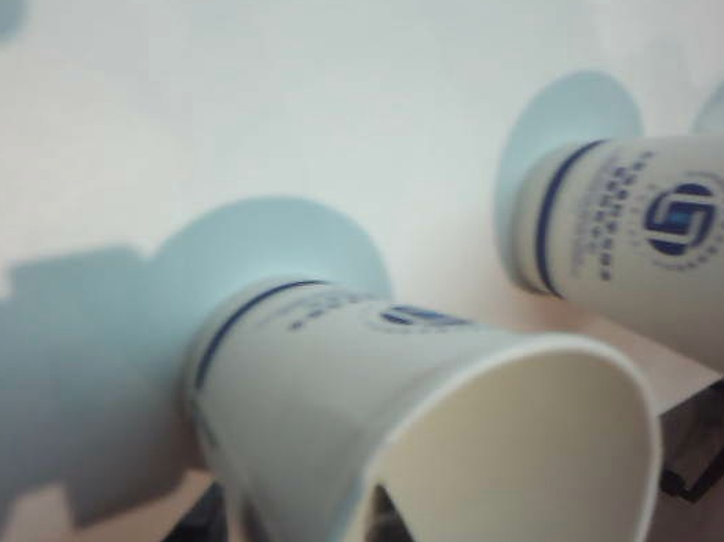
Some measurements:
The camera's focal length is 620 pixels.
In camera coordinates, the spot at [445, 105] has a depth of 18cm.
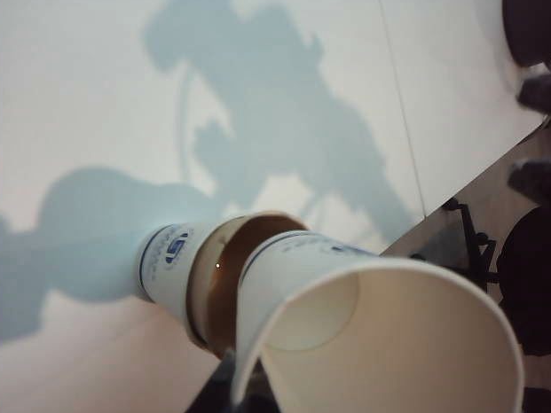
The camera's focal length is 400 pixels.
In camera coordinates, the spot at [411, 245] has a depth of 176cm.
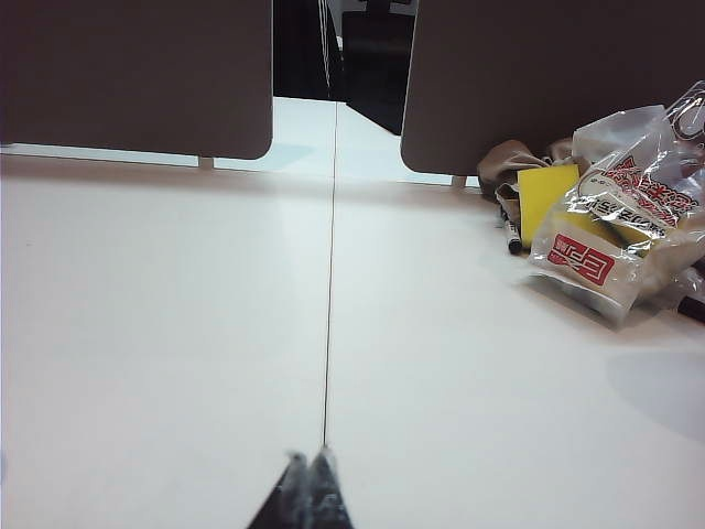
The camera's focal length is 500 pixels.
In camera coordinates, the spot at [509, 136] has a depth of 76cm.
